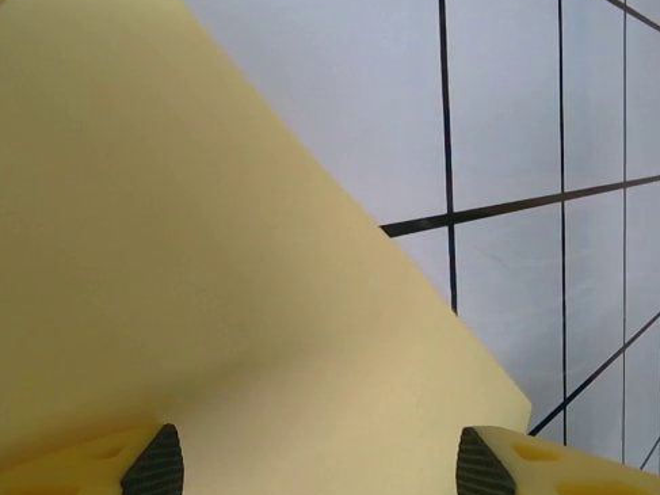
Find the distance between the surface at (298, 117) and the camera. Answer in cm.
About 12.6 centimeters.
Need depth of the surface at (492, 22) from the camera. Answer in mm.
Maybe 194 millimeters.
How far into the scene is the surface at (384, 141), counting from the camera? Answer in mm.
150 millimeters or so.
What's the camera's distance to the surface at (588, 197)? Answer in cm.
Roughly 27.7 centimeters.
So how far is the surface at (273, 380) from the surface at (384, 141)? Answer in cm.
It's about 7.2 centimeters.
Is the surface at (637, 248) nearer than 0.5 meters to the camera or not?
yes
